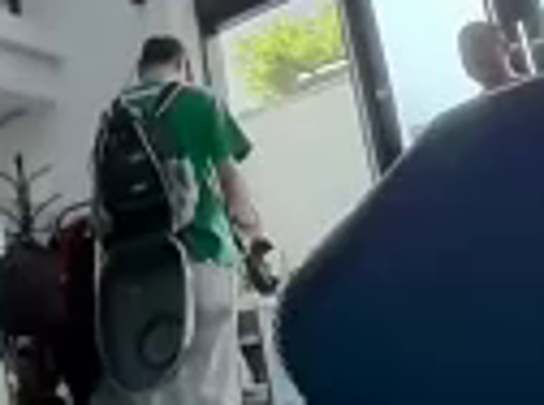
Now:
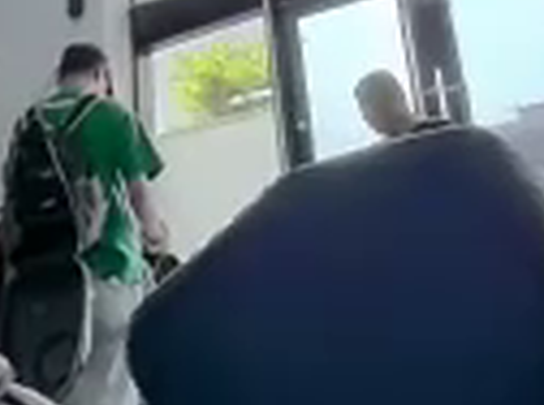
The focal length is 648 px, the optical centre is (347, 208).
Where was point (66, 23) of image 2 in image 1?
[131, 11]
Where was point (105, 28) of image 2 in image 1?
[171, 12]
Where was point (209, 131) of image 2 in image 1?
[283, 109]
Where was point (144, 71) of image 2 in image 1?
[213, 52]
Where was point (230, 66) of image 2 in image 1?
[295, 43]
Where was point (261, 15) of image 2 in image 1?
out of view
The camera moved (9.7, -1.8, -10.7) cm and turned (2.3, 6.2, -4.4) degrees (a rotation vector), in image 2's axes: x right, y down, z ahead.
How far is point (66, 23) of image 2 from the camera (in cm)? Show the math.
In image 1: (131, 11)
Lens distortion: too large to triangulate
Estimated depth ≈ 369.3 cm
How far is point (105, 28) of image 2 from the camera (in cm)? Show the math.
In image 1: (171, 12)
Lens distortion: too large to triangulate
Estimated depth ≈ 361.1 cm
